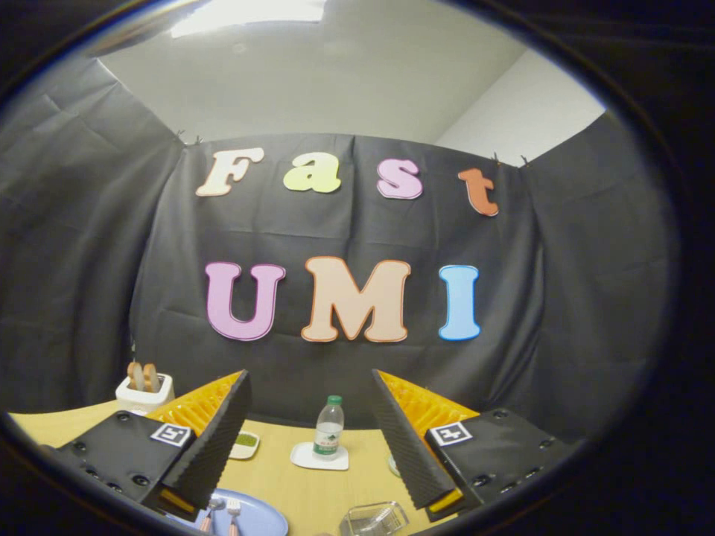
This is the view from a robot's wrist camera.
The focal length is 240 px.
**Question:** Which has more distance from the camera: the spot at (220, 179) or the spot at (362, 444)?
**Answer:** The spot at (220, 179)

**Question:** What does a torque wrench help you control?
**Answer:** How tightly a bolt is turned

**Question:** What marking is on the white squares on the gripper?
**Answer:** Black-and-white square tag patterns

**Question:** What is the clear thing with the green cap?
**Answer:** It is a plastic bottle.

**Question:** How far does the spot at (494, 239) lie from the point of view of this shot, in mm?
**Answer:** Around 876 millimetres

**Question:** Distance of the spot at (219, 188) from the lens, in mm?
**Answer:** Around 883 millimetres

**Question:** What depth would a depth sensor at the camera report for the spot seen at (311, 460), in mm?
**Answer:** Around 404 millimetres

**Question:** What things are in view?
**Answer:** Gripper fingers, colorful letters, black curtain, bottle, plate with cutlery, wire basket or clear container, small dish, white holder, table

